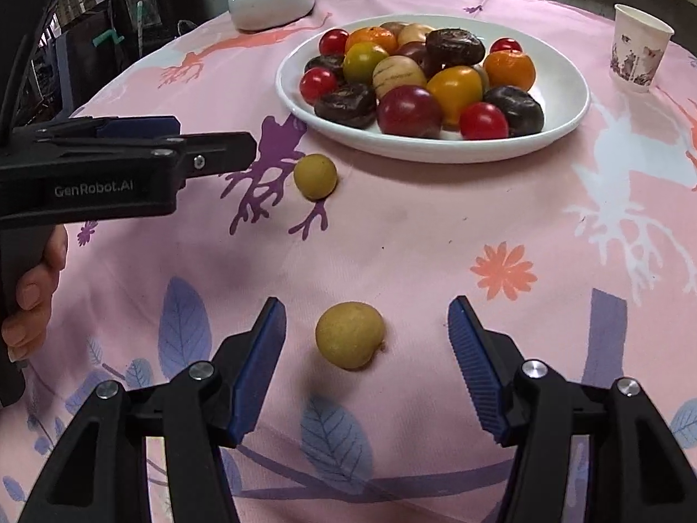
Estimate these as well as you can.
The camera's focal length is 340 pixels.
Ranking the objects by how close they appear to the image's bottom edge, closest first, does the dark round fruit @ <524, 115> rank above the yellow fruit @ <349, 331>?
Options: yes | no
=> no
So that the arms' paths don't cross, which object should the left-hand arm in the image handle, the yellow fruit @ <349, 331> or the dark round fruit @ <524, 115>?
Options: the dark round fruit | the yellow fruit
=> the yellow fruit
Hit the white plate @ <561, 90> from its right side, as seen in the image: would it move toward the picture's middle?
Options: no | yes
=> yes
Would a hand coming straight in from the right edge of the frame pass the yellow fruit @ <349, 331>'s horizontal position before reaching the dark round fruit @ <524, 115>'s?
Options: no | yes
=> no
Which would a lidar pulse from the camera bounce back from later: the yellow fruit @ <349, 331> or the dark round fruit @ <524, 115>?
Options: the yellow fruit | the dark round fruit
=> the dark round fruit
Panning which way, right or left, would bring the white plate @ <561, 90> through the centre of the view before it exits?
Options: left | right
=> right
